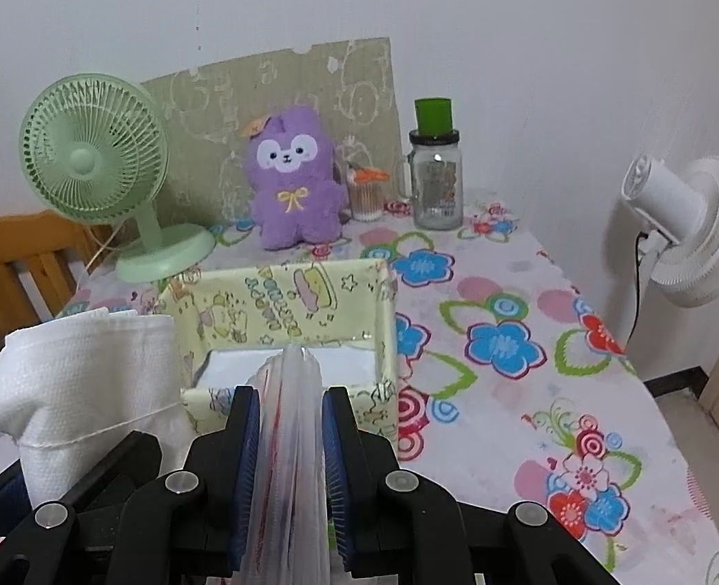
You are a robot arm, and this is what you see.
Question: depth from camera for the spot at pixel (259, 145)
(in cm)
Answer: 60.0 centimetres, roughly.

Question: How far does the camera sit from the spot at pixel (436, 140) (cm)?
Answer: It's about 53.9 centimetres away.

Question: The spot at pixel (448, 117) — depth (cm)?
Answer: Depth: 53.5 centimetres.

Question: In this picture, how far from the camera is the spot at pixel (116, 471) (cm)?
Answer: The camera is 10.1 centimetres from the spot at pixel (116, 471).

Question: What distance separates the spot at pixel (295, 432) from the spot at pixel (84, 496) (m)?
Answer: Close to 0.069 metres.

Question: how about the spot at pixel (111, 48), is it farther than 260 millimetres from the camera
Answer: yes

